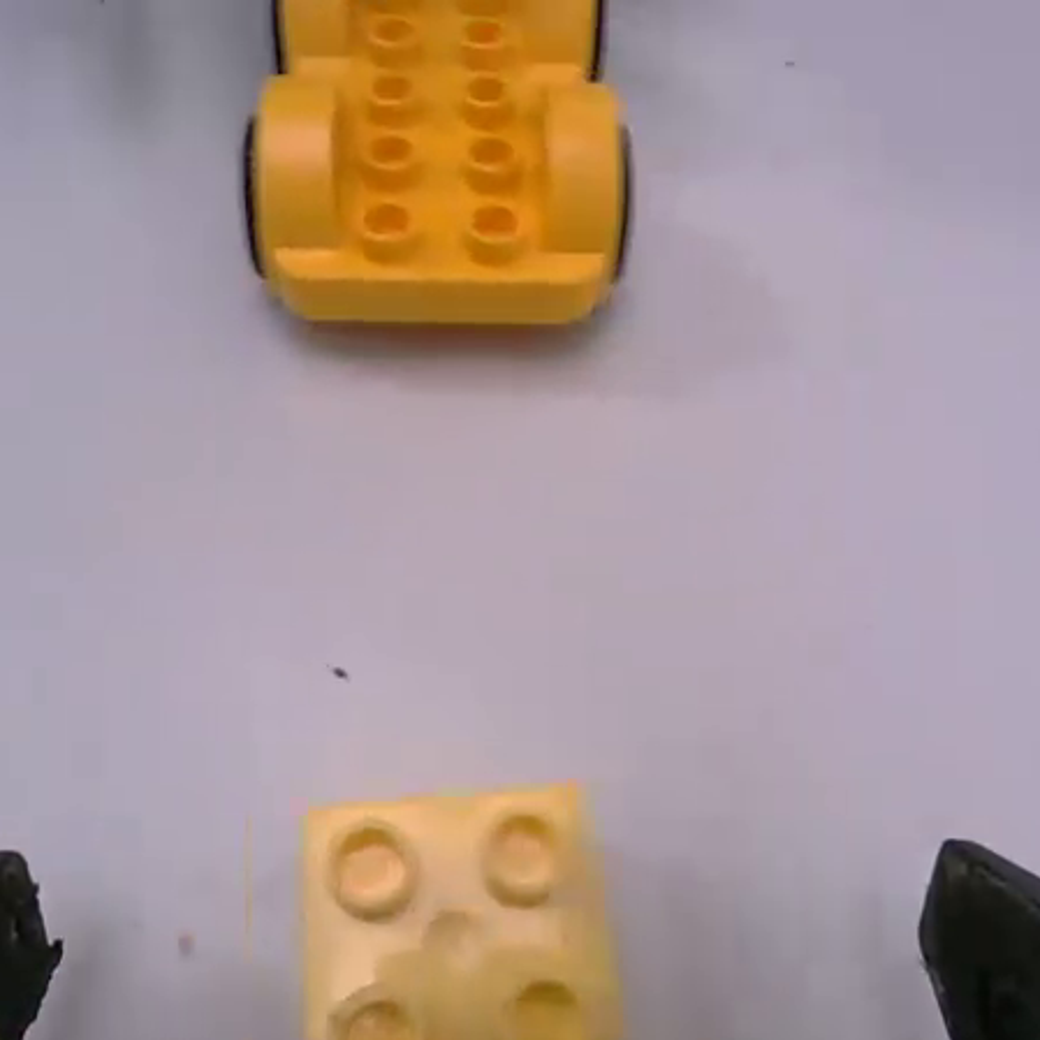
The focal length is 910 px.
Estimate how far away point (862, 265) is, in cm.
17.1
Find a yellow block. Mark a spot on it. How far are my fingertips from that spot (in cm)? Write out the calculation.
Where the fingertips would meet: pixel (484, 899), depth ≈ 9.5 cm
Yellow block: pixel (462, 990), depth ≈ 9.1 cm
Ahead = object depth − fingertip depth = 9.1 − 9.5 = -0.4 cm
Right of the fingertips ≈ -0.2 cm
Down from the fingertips ≈ 0.8 cm
Total distance = √(ahead² + right² + down²) = √((-0.4)² + (-0.2)² + 0.8²) = 0.9 cm
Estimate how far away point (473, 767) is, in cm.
12.3
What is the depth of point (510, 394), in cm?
15.3
